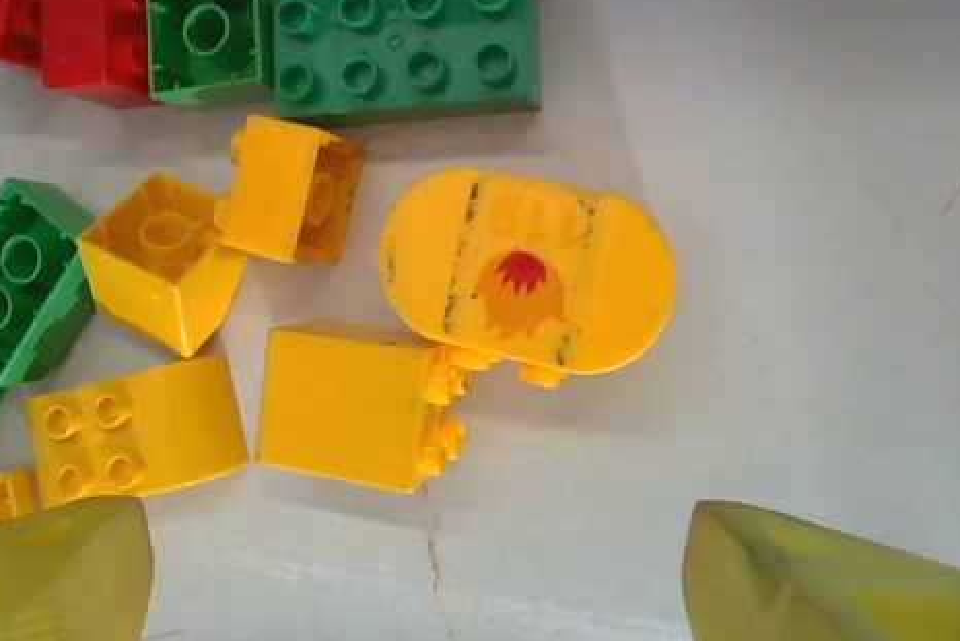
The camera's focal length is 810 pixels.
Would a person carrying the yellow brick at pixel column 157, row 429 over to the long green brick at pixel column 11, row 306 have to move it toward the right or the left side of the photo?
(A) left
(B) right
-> A
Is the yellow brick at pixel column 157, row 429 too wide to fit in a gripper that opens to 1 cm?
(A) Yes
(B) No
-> A
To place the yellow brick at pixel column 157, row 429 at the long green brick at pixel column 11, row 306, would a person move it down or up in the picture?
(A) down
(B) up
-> B
